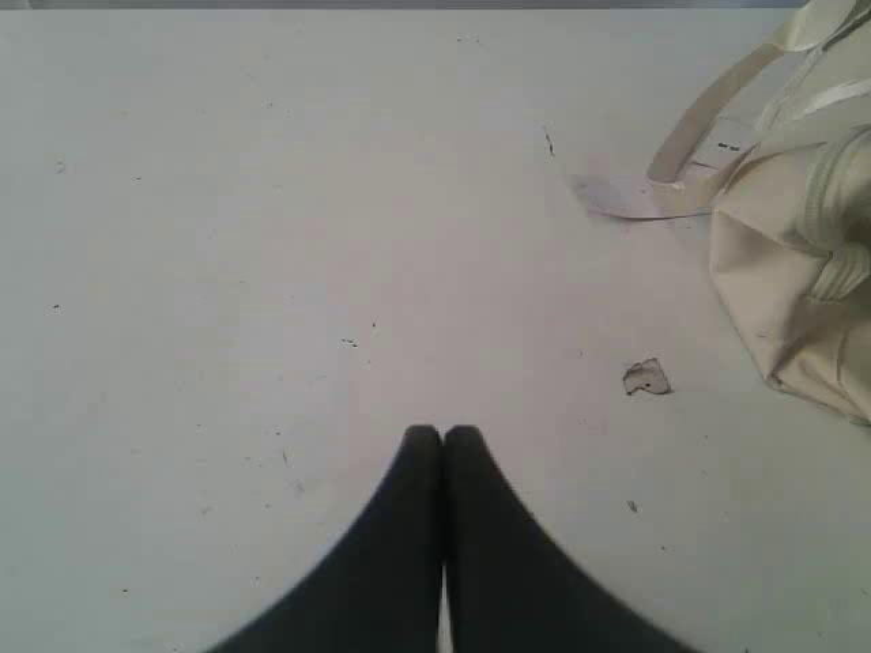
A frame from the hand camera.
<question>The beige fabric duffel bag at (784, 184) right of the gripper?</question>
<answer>Yes.</answer>
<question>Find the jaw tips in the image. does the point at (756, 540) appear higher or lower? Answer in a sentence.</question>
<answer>The point at (756, 540) is lower in the image.</answer>
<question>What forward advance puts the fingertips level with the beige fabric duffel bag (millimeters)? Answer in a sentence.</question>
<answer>The fingertips would draw even with the beige fabric duffel bag after a forward move of 176 mm.</answer>
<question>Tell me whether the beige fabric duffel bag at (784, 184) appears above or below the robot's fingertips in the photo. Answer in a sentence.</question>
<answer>In the photo, the beige fabric duffel bag at (784, 184) is above the robot's fingertips.</answer>
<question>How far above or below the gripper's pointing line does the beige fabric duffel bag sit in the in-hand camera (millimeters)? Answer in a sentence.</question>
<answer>On the wrist cam picture, the beige fabric duffel bag is away from where the fingers aim, vertically, by 17 mm up.</answer>
